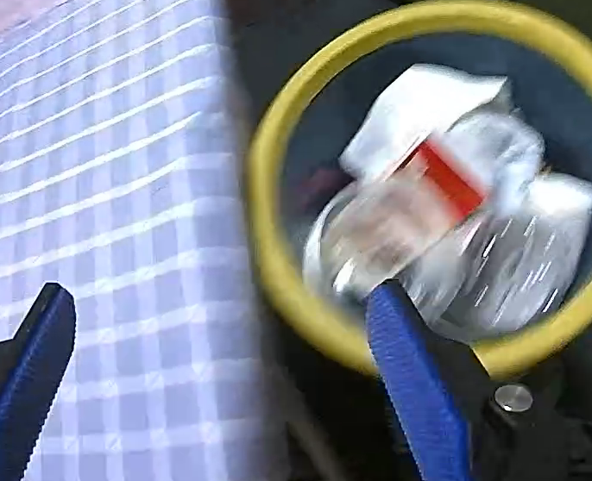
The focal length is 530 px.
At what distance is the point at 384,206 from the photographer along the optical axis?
32.8 centimetres

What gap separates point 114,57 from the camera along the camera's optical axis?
341 mm

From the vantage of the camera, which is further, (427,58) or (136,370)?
(427,58)

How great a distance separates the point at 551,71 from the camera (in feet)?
0.990

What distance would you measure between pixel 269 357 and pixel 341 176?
6.62 inches

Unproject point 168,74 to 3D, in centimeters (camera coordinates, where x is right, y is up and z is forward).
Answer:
(-7.9, 10.3, 31.4)

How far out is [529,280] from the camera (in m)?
0.257

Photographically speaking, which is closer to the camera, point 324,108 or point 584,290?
point 584,290

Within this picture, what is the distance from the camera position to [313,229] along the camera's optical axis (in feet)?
1.145

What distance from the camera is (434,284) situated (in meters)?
0.280

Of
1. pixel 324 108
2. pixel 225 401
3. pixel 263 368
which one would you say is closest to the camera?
pixel 225 401

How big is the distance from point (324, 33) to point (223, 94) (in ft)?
3.389

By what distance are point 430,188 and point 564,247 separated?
8.8cm

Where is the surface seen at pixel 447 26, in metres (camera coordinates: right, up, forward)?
(0.105, 0.138, 0.325)

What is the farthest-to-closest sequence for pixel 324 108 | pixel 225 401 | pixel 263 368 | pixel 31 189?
pixel 324 108, pixel 31 189, pixel 263 368, pixel 225 401

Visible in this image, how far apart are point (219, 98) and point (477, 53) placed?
7.03 inches

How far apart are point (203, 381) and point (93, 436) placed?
0.066m

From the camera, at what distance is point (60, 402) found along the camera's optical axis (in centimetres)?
24.9

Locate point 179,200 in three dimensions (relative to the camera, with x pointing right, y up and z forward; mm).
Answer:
(-60, 21, 272)

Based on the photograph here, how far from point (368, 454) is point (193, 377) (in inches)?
28.19

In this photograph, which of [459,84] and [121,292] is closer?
[121,292]

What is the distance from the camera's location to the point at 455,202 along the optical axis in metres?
0.299

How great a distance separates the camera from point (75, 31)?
373mm
